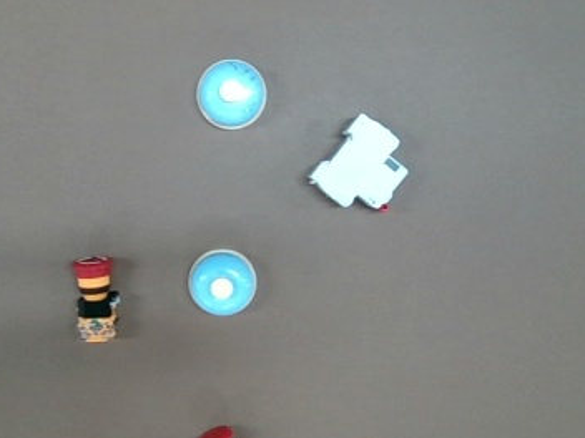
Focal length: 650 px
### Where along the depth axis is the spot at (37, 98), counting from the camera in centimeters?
The spot at (37, 98) sits about 58.9 centimetres away.

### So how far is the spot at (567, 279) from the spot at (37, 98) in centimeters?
That's roughly 53.6 centimetres.

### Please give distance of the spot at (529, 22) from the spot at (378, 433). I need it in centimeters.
Looks like 41.8 centimetres.

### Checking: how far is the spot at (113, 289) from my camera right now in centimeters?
Looks like 61.0 centimetres.

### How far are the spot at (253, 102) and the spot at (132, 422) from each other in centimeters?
Around 33.4 centimetres.

